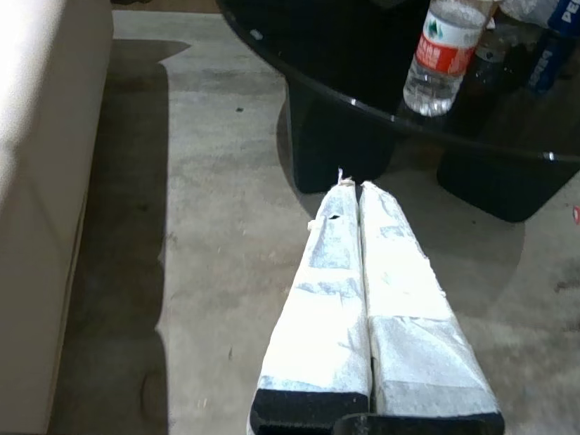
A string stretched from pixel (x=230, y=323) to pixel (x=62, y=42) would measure 0.528 metres.
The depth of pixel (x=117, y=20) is 1.543 metres.
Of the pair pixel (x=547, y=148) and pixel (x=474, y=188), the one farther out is pixel (x=474, y=188).
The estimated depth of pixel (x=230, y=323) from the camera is 0.832 metres.
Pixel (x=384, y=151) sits 1.048 metres from the camera.
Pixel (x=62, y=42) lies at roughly 0.696 metres from the camera.
